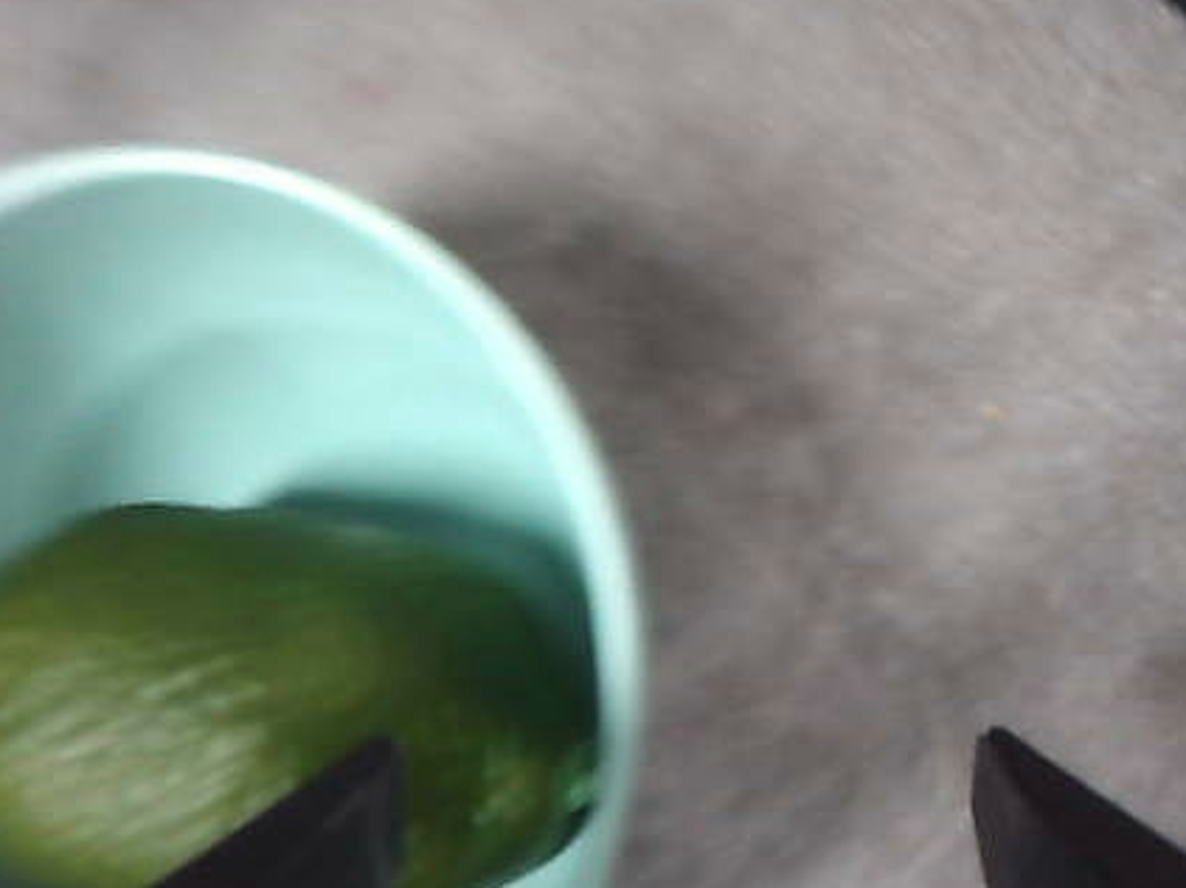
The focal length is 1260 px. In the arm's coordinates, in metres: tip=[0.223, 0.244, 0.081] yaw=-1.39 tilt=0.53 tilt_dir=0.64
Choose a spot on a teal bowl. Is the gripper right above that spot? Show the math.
Teal bowl: pixel (82, 333)
Spot straight below the gripper: (789, 719)
Gap right in the image ≈ -0.088 m
Gap up in the image ≈ 0.051 m
Image right, in the arm's axes = (cos(yaw), sin(yaw)) = (cos(-1.39), sin(-1.39)) = (0.180, -0.984)
Image up, in the arm's axes = (-sin(yaw), cos(yaw)) = (0.984, 0.180)
Move = gap right × image right + gap up × image up = -0.088 × (0.180, -0.984) + 0.051 × (0.984, 0.180) = (0.034, 0.096) m
Target = tip + move = (0.223, 0.244) + (0.034, 0.096) = (0.257, 0.340) m
Distance to move = √(0.034² + 0.096²) = 0.102 m
Lined up (within 0.02 m)? 0.102 ≥ 0.02, so no
